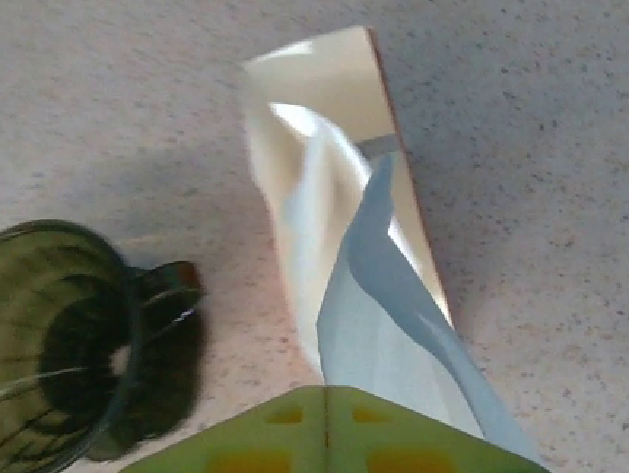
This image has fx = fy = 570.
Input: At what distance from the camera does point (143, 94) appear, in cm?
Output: 36.0 cm, roughly.
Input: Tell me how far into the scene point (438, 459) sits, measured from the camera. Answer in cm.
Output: Maybe 7.1 cm.
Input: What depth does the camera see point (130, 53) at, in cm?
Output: Approximately 37.2 cm.
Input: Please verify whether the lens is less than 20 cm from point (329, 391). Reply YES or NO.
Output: YES.
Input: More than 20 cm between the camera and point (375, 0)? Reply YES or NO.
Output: YES.
